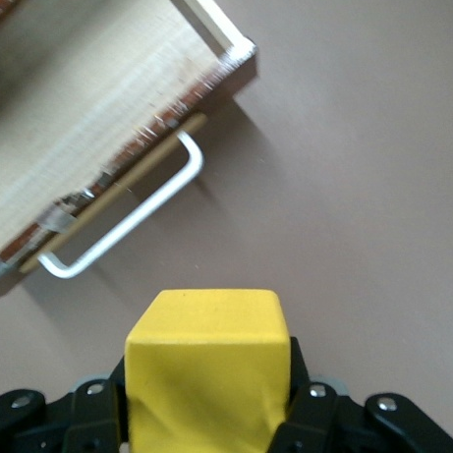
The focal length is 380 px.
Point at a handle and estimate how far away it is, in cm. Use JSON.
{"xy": [63, 271], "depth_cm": 32.4}
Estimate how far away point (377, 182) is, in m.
0.45
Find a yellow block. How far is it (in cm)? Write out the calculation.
Position in the image: (207, 360)
Endpoints: (126, 371), (289, 371)
Span in the image = 289 - 126 = 163 px
Real span: about 4.8 cm
Depth = focal length * real span / span in the image = 380 * 4.8 / 163 = 11.2 cm
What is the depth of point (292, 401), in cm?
12.1
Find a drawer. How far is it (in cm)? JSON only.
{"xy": [96, 79], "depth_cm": 33.9}
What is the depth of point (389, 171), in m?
0.44
